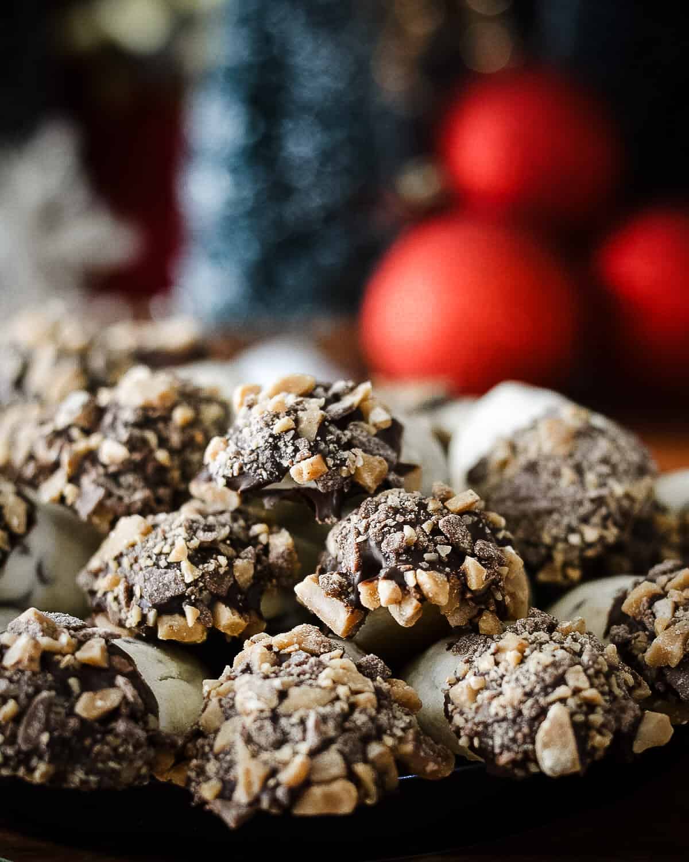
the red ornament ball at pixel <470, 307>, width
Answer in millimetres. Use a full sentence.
The span of the red ornament ball at pixel <470, 307> from edge to edge is 61 mm.
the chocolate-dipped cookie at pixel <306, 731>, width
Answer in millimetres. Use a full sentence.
The span of the chocolate-dipped cookie at pixel <306, 731> from edge to edge is 39 mm.
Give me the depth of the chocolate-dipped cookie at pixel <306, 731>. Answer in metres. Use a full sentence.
Along the camera's viewing axis, the chocolate-dipped cookie at pixel <306, 731> is 0.227 m out.
